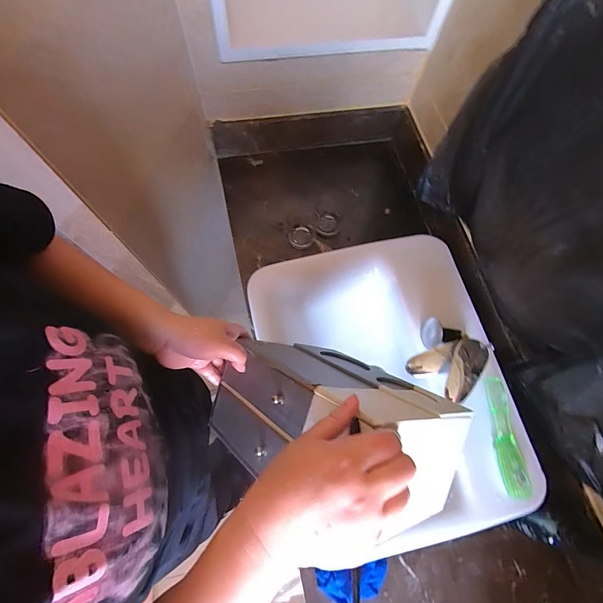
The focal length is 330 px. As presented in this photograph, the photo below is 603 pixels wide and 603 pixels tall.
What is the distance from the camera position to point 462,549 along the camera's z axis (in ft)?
2.081

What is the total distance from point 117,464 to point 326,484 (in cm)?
14.5

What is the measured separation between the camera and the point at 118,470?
218 mm

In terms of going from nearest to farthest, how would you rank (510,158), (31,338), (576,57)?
1. (31,338)
2. (576,57)
3. (510,158)

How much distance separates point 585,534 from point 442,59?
3.138ft

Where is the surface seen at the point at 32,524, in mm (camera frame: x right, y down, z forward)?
(-142, 117, 169)

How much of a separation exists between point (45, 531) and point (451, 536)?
0.603 m

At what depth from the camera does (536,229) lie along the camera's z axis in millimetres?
516

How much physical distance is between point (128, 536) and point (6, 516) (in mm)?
76

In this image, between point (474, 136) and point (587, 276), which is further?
point (474, 136)

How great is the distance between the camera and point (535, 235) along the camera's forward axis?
20.51 inches

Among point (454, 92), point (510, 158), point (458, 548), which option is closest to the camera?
point (510, 158)

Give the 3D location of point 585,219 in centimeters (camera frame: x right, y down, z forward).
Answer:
(36.4, -10.6, 43.7)

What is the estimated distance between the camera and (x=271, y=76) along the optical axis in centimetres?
69.3

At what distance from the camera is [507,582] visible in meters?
0.618

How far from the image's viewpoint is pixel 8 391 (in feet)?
0.594

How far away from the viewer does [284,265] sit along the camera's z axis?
26.94 inches

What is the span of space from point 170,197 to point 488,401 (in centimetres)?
80.3

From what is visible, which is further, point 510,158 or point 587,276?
point 510,158

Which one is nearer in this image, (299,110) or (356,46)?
(356,46)

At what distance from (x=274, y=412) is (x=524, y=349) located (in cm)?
48.2

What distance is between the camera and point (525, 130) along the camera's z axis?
49.8cm

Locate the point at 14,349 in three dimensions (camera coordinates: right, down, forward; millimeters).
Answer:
(-172, 28, 190)
